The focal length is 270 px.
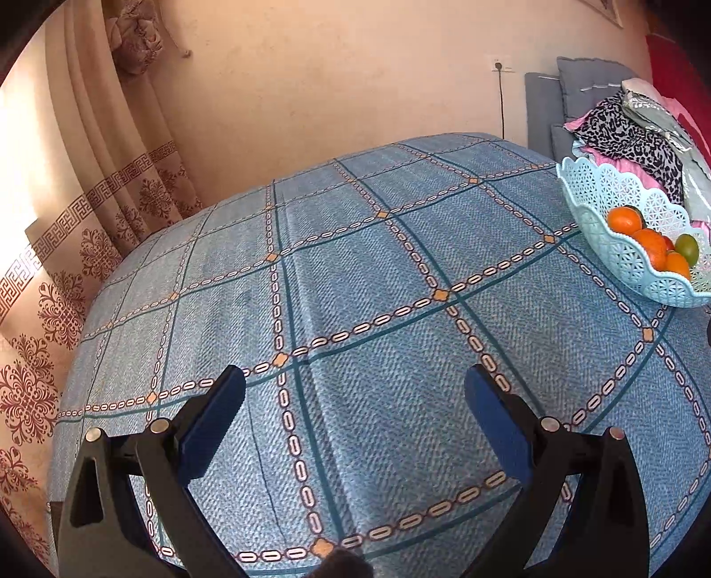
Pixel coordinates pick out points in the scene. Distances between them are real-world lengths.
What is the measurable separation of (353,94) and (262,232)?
3.163 feet

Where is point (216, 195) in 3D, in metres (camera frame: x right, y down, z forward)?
(-0.604, -0.428, 1.056)

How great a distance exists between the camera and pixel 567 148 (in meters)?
0.95

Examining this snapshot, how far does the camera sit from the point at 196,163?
934 millimetres

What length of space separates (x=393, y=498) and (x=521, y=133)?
1.73 metres

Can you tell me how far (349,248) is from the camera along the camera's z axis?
267 millimetres

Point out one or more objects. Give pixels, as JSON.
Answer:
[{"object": "basket", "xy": [622, 214]}]

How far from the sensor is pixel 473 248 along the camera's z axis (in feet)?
0.75

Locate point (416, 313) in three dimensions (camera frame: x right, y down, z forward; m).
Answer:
(0.047, 0.016, 0.196)

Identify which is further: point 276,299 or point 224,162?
point 224,162

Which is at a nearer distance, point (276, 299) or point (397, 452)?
point (397, 452)

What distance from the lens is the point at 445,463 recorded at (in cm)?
11.9

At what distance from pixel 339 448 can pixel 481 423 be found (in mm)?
84

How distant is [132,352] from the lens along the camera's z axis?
0.22 m

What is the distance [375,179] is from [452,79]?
1085 millimetres

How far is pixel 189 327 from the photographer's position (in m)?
0.23

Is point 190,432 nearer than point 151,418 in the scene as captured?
Yes

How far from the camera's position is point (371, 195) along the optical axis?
1.098ft
